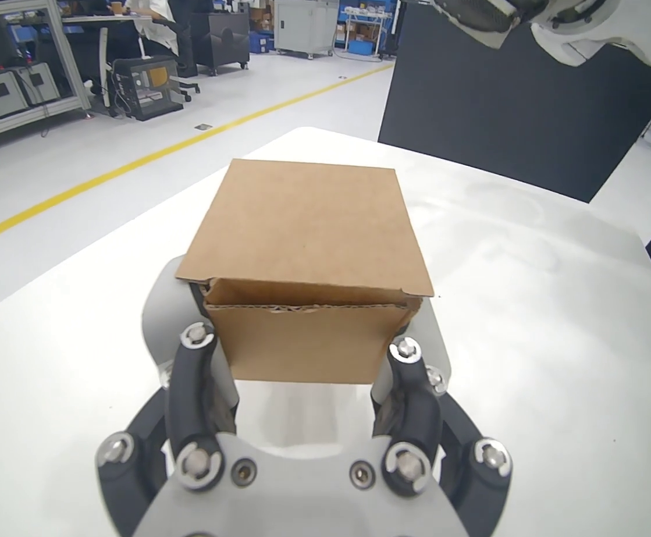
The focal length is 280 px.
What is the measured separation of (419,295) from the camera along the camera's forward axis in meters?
0.09

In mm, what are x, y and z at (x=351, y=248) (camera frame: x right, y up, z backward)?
(9, 7, -104)

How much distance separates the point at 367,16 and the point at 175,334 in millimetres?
7421

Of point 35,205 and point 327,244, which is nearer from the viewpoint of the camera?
point 327,244

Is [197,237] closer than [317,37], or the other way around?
[197,237]

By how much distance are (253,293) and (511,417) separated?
21.2 centimetres

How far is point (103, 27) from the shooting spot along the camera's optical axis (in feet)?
6.38

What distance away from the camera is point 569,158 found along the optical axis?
0.86 meters

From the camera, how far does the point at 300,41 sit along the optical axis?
195.82 inches

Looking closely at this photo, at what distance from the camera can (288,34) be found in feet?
16.30

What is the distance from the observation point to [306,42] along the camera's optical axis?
4944 mm

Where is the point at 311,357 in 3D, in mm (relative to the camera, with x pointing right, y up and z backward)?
(-6, -38, -119)

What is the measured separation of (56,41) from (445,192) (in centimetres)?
311.7

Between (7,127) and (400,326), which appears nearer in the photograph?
(400,326)

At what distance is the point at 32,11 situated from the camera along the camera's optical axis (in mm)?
1805

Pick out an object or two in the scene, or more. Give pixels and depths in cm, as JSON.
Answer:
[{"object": "carton", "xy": [307, 271], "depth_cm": 9.4}]

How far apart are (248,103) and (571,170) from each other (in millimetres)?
2866

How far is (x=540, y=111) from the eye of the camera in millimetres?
831
